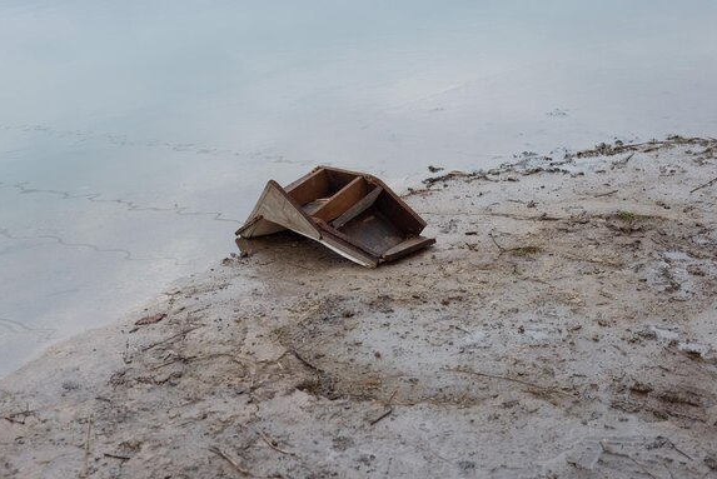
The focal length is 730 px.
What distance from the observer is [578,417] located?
3.62 m

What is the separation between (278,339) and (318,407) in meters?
0.84

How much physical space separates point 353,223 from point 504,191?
1744 mm

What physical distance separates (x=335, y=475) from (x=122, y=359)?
1797mm

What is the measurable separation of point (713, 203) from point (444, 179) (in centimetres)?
251

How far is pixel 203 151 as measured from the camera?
8952 millimetres

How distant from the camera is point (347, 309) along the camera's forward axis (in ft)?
15.9

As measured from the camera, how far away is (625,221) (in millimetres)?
5939

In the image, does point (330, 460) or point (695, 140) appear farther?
point (695, 140)

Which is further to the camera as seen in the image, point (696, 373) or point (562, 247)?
point (562, 247)

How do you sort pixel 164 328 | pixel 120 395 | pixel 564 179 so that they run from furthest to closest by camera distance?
pixel 564 179 → pixel 164 328 → pixel 120 395

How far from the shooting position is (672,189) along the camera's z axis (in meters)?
6.62

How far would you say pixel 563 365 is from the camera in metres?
4.04

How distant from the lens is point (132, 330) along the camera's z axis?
487cm

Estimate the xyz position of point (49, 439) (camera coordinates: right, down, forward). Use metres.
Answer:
(-1.60, 1.03, 3.74)

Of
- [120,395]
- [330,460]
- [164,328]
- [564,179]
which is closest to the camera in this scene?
[330,460]

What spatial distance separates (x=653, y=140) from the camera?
8047 millimetres

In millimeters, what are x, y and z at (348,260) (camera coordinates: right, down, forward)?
(-80, 170, 5815)

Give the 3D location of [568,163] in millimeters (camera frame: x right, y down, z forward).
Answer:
(2193, -796, 7652)

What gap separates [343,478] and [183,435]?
887mm

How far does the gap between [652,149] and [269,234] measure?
13.7ft

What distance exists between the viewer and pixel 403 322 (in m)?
4.64

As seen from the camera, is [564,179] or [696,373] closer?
[696,373]
